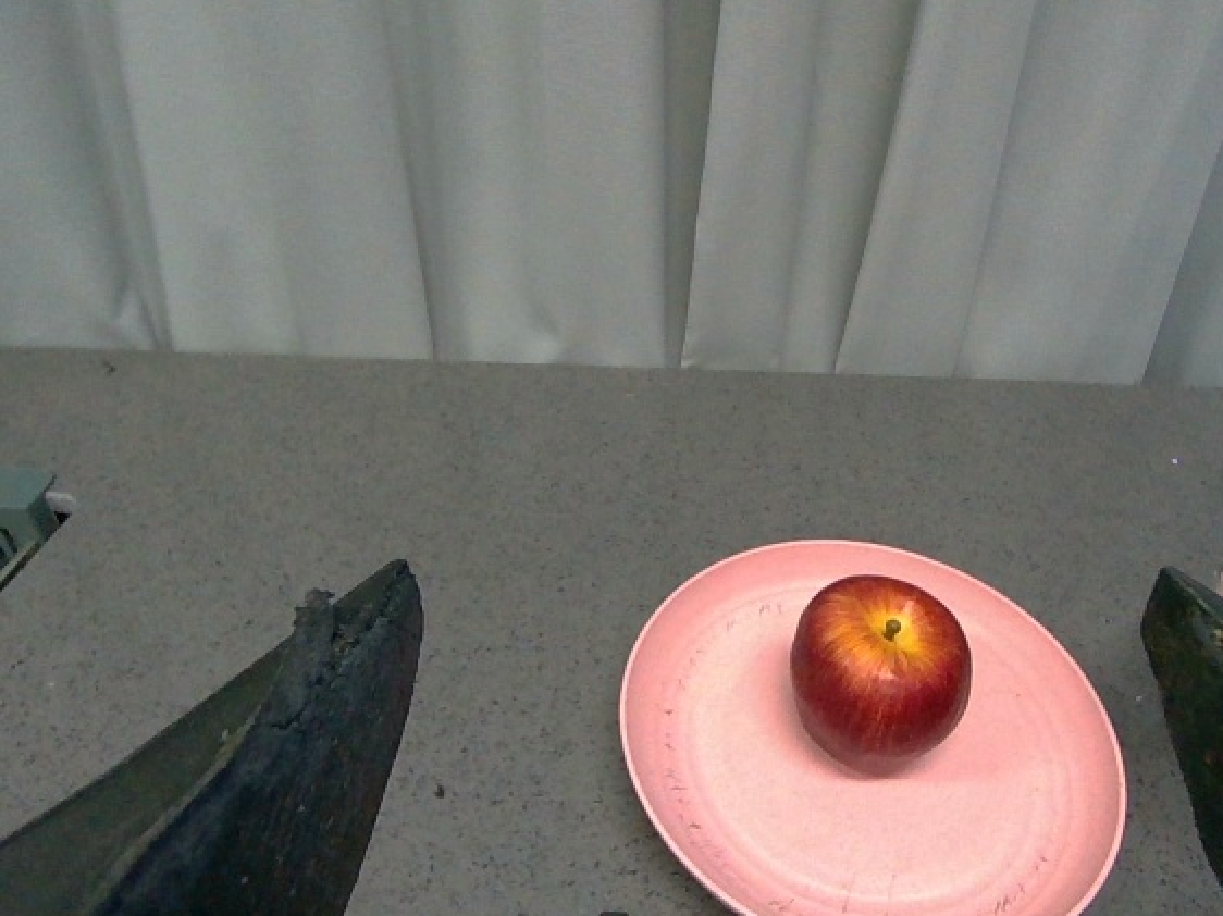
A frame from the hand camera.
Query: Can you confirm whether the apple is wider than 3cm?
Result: Yep
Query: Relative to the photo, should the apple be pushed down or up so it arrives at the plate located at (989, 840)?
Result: Down
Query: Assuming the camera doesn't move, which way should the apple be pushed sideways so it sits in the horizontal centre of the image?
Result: Left
